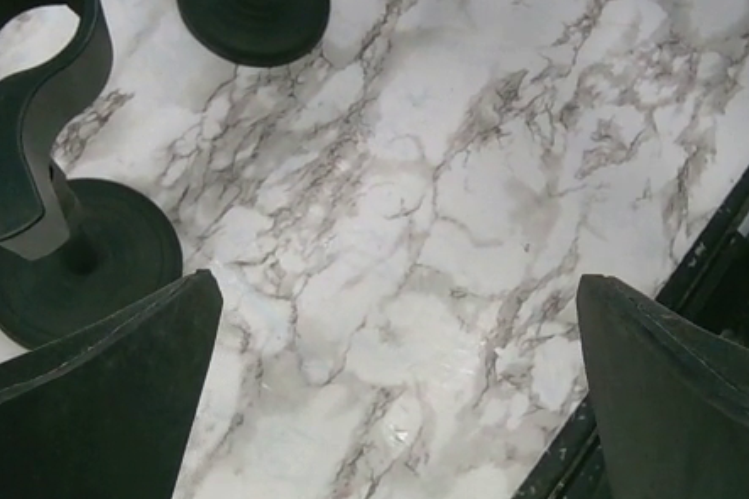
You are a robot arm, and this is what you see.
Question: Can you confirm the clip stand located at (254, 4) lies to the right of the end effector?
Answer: Nope.

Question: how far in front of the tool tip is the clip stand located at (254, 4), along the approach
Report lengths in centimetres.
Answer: 33.5 centimeters.

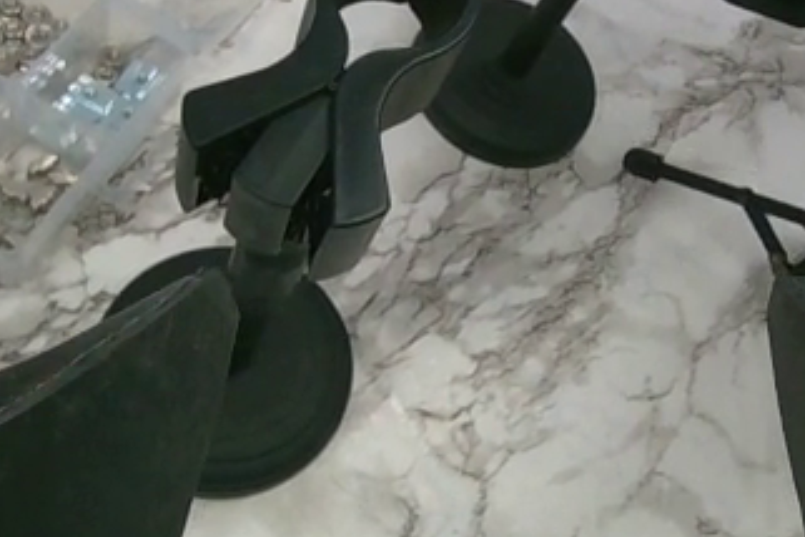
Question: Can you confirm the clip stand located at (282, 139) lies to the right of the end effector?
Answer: Nope.

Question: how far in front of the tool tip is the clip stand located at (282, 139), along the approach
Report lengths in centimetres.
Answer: 7.5 centimeters.

